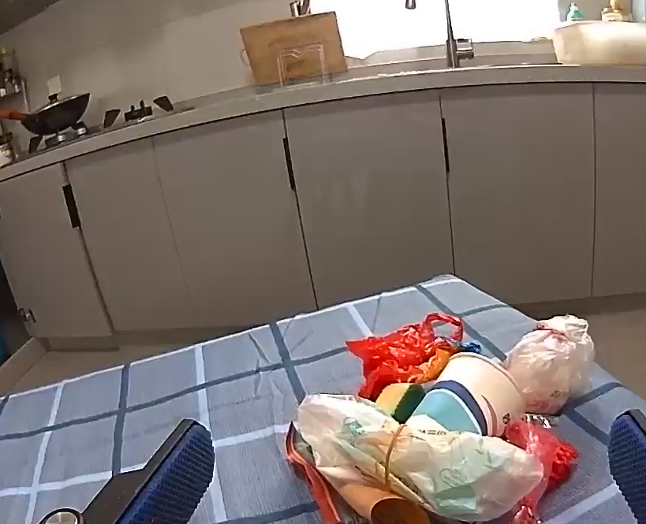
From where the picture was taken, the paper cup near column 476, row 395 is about 32.3 centimeters away.
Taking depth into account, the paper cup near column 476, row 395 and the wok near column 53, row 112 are 188.5 centimeters apart.
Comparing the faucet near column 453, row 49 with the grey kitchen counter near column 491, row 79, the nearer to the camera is the grey kitchen counter.
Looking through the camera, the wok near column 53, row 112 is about 163.1 centimeters away.
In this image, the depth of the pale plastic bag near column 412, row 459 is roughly 27.5 centimeters.
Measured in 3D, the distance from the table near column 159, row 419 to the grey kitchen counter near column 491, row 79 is 110.2 centimeters.
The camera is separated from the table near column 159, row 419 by 49.1 centimeters.
